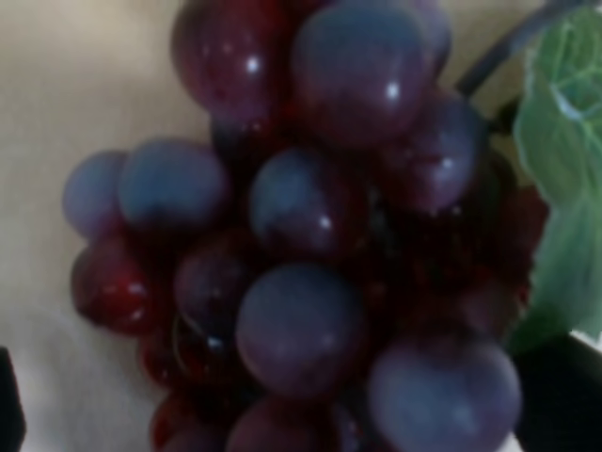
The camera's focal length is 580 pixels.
**Question:** How far into the scene is the spot at (x=244, y=330), counting from the camera?
**Answer:** 7.5 cm

**Question:** How far into the scene is the spot at (x=102, y=198), counting from the camera?
**Answer:** 9.8 cm

**Question:** How far into the scene is the spot at (x=412, y=188), counting from the camera?
**Answer:** 8.0 cm

**Question:** How far into the scene is the spot at (x=343, y=143), counting from the camera?
**Answer:** 7.5 cm

**Question:** How far into the scene is the spot at (x=577, y=380), counting from the camera?
**Answer:** 9.5 cm

**Question:** How far into the scene is the spot at (x=220, y=147), counting from the camera?
**Answer:** 9.4 cm

